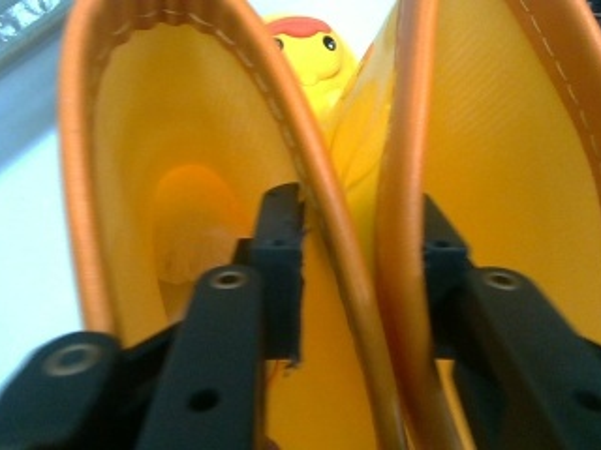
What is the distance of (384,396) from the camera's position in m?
0.082

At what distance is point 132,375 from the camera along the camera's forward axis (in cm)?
6.7

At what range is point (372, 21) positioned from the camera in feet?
0.927

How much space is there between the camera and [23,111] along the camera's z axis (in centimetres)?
23.5

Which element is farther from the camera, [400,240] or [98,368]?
[400,240]

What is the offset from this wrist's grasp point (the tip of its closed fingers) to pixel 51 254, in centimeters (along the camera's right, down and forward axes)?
(-14.7, 2.1, 12.4)

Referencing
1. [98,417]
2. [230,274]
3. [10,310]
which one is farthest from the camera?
[10,310]

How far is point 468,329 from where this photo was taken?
0.073m

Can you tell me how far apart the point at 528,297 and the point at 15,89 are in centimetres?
27.5

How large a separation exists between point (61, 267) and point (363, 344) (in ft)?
0.683

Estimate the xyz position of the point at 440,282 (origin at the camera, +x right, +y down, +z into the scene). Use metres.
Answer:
(0.029, 0.012, 0.082)

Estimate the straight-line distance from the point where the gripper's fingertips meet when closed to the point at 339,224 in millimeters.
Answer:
23

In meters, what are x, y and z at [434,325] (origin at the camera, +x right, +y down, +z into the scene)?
(0.027, 0.020, 0.082)

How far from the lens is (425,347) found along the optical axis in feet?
0.265

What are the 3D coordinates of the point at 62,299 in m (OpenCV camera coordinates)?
(-0.131, 0.041, 0.230)

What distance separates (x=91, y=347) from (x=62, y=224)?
197 mm

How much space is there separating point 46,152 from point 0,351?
110 millimetres

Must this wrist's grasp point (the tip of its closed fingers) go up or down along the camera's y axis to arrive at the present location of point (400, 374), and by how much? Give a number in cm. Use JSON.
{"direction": "down", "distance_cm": 3.5}

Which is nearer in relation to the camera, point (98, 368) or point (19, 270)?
point (98, 368)

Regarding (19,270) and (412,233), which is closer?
(412,233)

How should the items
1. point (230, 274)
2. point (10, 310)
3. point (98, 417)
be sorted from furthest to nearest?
point (10, 310) > point (230, 274) > point (98, 417)

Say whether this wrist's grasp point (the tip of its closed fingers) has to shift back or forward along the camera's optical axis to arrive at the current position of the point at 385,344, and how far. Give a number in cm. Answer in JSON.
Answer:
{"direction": "back", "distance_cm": 2.4}

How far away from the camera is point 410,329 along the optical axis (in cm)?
8.1

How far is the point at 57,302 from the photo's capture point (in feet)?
0.752

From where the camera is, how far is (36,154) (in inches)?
9.23

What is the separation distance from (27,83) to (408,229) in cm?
24.9

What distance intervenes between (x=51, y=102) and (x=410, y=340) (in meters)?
0.247
